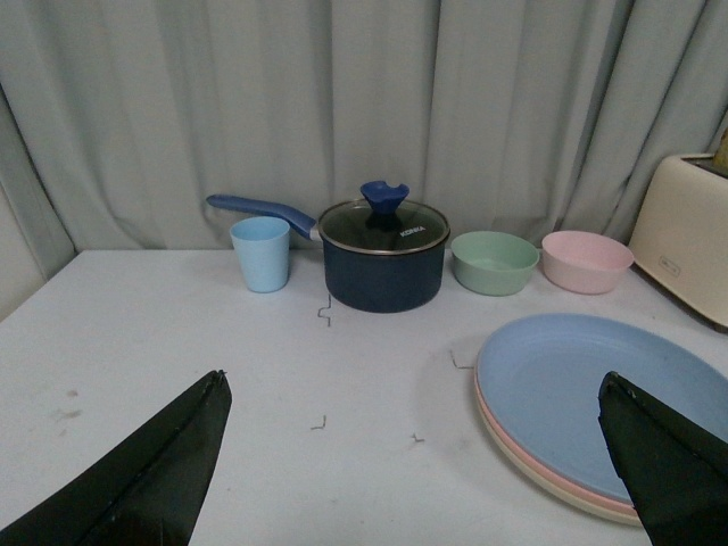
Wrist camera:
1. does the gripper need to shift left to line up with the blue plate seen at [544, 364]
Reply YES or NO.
NO
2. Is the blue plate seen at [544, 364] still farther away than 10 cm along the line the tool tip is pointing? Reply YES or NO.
YES
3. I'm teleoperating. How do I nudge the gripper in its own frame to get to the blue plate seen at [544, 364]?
17.8 cm right, 24.1 cm down, 28.4 cm forward
